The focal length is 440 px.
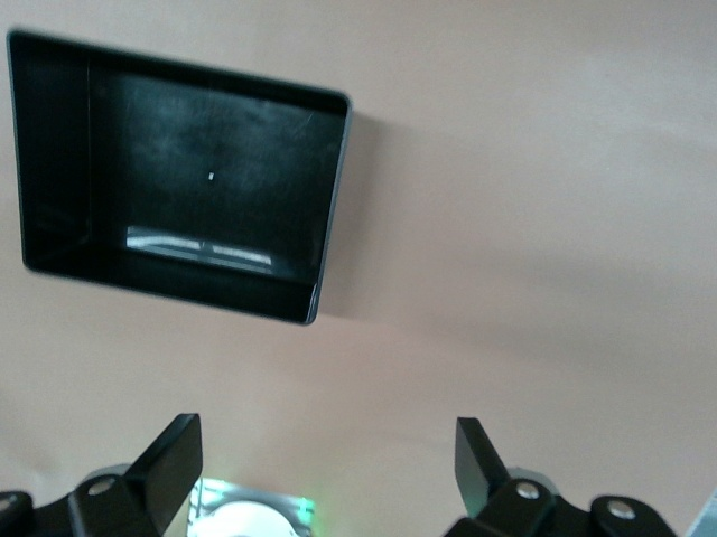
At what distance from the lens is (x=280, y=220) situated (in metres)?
0.523

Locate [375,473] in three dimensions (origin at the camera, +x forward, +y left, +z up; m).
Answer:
(0.627, -0.021, -0.296)

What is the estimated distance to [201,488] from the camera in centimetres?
65.8

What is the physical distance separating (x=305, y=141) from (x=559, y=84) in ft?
0.927

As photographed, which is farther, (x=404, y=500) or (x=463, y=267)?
(x=404, y=500)

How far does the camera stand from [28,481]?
0.671 metres

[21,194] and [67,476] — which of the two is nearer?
[21,194]

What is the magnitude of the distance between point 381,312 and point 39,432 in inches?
21.50

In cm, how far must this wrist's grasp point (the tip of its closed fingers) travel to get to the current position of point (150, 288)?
38.1

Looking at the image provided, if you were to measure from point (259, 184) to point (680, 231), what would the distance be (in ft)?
1.617

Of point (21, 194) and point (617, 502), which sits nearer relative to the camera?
point (617, 502)

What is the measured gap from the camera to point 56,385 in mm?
613

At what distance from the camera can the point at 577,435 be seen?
58.5 centimetres

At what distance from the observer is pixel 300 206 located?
51.6 centimetres

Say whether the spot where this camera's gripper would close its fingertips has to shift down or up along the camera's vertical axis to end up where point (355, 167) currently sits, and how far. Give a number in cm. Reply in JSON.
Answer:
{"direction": "up", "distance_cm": 17.9}

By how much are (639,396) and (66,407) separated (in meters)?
0.795

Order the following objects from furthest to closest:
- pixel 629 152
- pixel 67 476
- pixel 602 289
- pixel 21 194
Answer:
pixel 67 476 → pixel 602 289 → pixel 629 152 → pixel 21 194

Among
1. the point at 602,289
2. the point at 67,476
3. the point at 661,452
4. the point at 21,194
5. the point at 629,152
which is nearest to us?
the point at 21,194

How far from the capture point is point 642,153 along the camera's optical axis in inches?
18.69

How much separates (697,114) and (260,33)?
47.7 cm

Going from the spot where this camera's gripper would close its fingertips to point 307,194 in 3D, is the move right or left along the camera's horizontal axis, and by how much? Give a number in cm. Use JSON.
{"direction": "left", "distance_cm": 5.3}

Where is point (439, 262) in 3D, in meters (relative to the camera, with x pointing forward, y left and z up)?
(0.527, -0.095, 0.010)

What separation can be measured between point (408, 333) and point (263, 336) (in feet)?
0.621

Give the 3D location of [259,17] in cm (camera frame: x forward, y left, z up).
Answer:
(45.8, 10.9, 27.0)

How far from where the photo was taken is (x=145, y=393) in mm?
610

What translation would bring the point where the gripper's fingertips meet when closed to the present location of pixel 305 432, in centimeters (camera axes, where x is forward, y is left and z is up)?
(44.9, 6.9, -17.1)

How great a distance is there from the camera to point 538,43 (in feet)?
1.473
